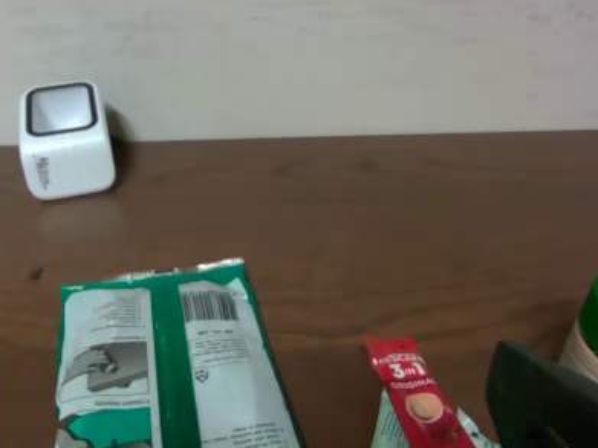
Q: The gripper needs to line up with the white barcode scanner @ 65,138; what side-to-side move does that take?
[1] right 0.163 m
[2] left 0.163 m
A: 2
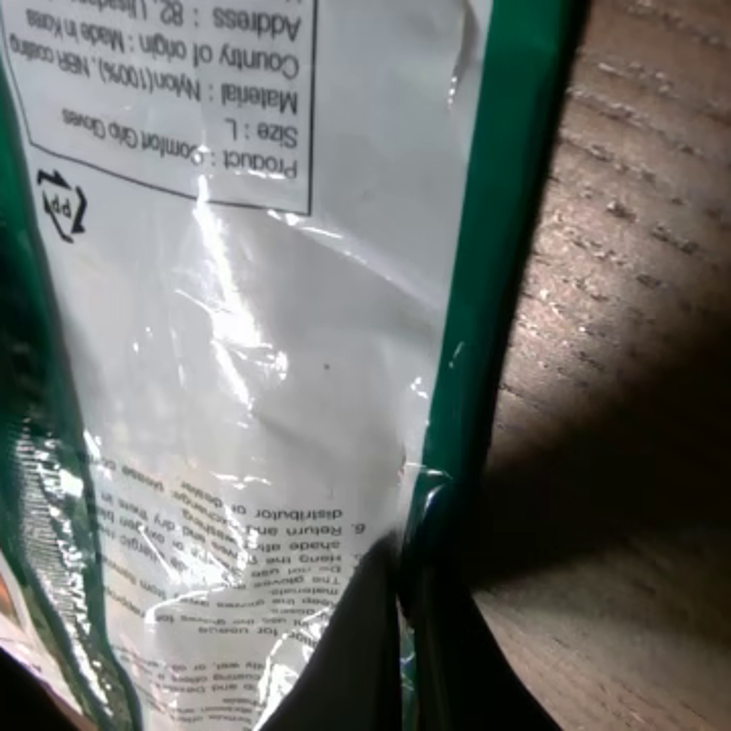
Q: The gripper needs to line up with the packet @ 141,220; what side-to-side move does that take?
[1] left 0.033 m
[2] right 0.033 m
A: 1
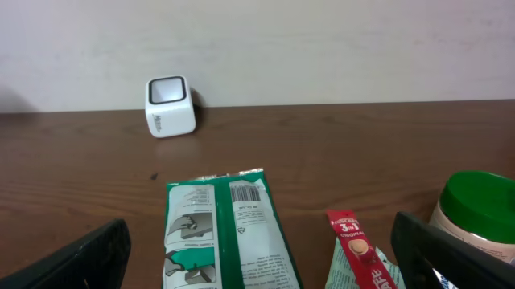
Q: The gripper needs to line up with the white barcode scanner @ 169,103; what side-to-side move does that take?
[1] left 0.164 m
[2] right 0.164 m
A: 1
